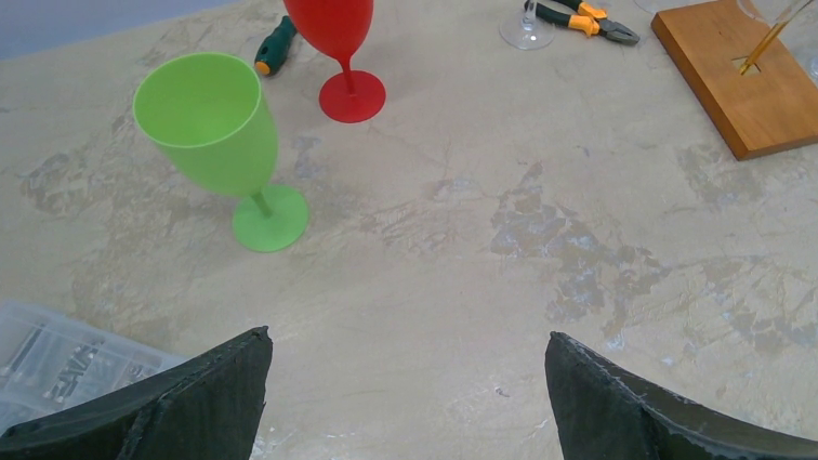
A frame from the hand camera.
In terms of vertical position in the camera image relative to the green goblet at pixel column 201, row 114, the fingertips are further down.
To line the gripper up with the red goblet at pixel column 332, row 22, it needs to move 7.6 cm left.
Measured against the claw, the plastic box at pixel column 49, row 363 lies left.
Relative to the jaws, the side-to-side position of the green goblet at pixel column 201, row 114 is 17.0 cm left.
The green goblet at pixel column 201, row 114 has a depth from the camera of 35.5 cm.
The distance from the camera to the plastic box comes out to 38.8 cm.
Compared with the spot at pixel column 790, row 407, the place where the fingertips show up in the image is higher.
